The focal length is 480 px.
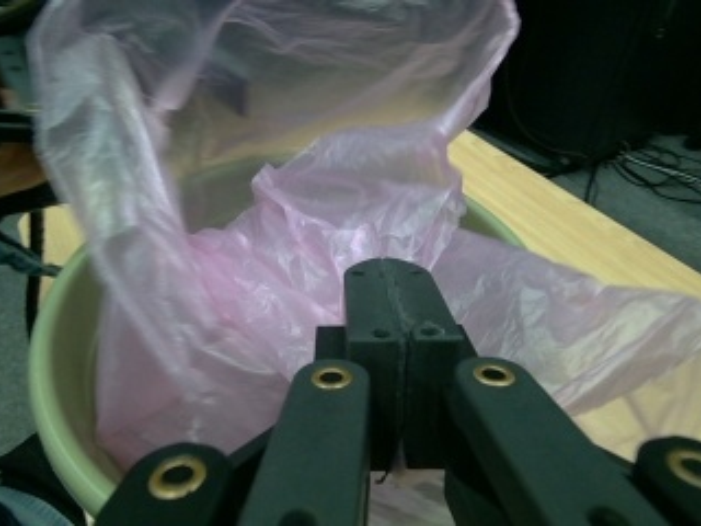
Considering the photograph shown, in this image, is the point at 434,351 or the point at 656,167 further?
the point at 656,167

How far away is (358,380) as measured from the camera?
69 millimetres

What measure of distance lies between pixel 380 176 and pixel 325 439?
0.139 meters

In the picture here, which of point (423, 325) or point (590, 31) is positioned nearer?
point (423, 325)

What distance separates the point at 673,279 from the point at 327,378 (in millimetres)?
549

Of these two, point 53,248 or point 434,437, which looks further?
point 53,248

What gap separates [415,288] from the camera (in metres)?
0.101

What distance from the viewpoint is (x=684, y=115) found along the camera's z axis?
198.4cm

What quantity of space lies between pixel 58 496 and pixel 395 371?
429 mm

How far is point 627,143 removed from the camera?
73.84 inches

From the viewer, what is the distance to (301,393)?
0.217ft

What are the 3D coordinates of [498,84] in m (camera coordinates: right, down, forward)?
(0.517, -0.625, 1.668)

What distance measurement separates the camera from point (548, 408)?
0.063 metres

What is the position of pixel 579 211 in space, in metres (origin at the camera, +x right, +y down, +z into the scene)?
(0.278, -0.063, 0.581)

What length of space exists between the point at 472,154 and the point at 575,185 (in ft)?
4.246

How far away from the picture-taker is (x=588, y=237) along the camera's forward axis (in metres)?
0.547

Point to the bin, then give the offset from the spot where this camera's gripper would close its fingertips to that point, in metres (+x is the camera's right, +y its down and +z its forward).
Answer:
[55, 362], offset (-0.120, 0.032, 0.067)

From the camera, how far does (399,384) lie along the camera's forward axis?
8.0 cm
